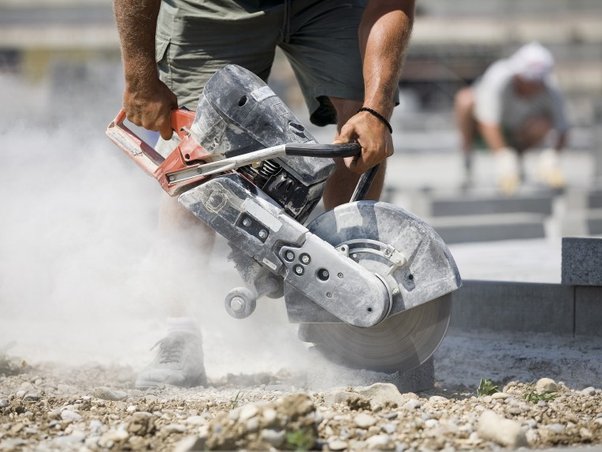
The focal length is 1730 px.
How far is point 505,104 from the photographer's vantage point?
21.0 meters

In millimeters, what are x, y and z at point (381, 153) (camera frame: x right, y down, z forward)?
(272, -244, 5832)

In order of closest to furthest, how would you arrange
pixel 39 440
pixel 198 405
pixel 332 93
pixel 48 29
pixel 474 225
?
1. pixel 39 440
2. pixel 198 405
3. pixel 332 93
4. pixel 474 225
5. pixel 48 29

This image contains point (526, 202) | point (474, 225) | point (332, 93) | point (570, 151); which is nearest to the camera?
point (332, 93)

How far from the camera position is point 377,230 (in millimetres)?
5821

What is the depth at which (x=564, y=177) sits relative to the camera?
25333mm

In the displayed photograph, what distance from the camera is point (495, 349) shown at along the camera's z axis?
23.8 feet

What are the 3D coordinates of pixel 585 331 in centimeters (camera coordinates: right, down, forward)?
(119, 44, 726)

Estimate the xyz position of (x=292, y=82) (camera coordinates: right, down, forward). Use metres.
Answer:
(-0.21, -3.68, 44.44)

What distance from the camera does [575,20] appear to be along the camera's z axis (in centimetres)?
5692

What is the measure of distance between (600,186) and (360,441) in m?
15.2

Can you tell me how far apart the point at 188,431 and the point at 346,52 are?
227 cm

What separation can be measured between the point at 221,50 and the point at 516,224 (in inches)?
307

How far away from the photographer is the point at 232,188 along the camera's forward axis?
586cm

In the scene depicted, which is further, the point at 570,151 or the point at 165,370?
the point at 570,151

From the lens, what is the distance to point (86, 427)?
4843 mm

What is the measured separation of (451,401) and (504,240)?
8.40m

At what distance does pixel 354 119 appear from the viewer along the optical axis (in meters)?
5.82

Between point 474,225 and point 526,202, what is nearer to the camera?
point 474,225

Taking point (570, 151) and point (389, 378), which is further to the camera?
point (570, 151)

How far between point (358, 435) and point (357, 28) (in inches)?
93.4

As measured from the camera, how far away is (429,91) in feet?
171

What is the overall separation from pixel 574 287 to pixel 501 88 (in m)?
13.8
